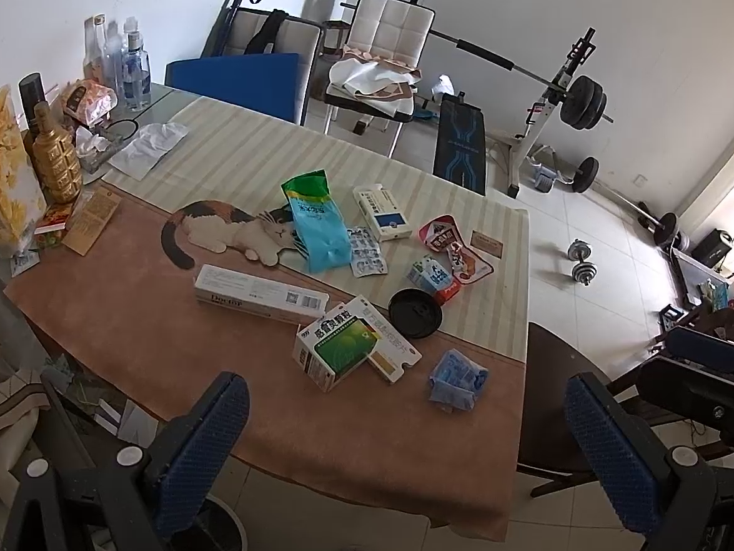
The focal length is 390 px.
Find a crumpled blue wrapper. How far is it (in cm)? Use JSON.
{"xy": [454, 379], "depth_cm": 56.6}
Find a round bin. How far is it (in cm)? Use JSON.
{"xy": [213, 537], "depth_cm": 72.1}
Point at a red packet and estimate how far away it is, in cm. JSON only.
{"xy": [451, 244], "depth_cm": 74.0}
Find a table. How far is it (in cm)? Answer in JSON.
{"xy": [138, 313], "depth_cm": 48.2}
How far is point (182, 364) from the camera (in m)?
0.465
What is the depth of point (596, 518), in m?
1.105
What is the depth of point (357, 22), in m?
1.623
